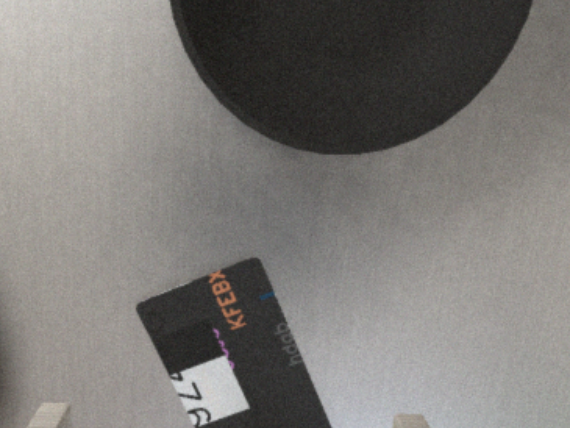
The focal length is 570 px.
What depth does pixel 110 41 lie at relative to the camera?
20.3 centimetres

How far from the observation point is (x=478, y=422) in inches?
9.50

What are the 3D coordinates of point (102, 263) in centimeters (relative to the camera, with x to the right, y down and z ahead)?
(-7.2, 2.0, 21.9)

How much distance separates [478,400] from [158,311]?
137mm

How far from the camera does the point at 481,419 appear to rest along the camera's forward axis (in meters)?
0.241

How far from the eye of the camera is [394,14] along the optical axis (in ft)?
0.666

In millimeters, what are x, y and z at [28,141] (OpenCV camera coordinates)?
(-95, -27, 208)

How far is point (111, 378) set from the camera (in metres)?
0.229

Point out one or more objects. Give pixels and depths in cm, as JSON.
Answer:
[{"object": "card", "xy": [236, 363], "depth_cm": 22.9}, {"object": "bowl", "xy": [350, 8], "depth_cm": 20.2}]

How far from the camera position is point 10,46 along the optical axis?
7.92 inches

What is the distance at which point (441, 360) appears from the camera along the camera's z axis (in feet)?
0.769

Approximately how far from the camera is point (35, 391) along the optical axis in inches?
9.00
